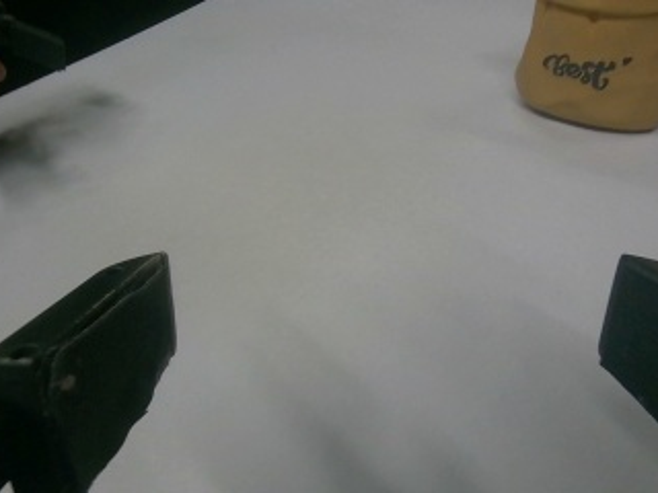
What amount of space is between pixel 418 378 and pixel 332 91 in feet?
0.75

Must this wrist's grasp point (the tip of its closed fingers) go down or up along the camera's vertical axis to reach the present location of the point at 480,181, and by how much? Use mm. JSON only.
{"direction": "up", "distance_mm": 40}

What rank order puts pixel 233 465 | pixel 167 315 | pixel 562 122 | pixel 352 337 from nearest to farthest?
pixel 167 315
pixel 233 465
pixel 352 337
pixel 562 122

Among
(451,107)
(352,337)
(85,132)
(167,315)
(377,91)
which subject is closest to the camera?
(167,315)

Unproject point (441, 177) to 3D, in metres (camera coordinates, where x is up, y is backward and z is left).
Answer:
(0.035, -0.226, -0.057)

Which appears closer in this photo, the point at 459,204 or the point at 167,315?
the point at 167,315

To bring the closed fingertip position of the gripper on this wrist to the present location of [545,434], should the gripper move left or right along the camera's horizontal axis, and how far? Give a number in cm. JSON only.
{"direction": "right", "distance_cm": 5.4}

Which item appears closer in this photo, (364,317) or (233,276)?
(364,317)

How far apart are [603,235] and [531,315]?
5.1 cm

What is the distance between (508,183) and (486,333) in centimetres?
8.5

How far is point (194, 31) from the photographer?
0.50m

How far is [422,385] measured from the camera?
0.15 metres

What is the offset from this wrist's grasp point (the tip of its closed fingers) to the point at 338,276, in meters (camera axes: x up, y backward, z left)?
(-0.005, -0.085, 0.008)

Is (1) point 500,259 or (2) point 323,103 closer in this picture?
(1) point 500,259

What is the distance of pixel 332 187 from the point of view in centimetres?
24.2

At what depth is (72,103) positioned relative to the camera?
427 mm

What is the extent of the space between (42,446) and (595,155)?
236 mm

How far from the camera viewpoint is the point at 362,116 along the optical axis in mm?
287

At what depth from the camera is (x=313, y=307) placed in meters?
0.19

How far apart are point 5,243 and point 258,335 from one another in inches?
7.94

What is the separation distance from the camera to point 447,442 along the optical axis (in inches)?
5.45

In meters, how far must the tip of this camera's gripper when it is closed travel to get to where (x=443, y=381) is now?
0.06

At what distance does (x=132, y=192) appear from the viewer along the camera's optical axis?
0.29 metres

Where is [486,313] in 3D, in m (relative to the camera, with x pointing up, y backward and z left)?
(-0.025, -0.167, -0.059)

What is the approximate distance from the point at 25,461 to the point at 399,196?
0.620 feet

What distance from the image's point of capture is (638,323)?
80 mm

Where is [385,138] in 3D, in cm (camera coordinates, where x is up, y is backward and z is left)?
(6.4, -26.3, -3.4)
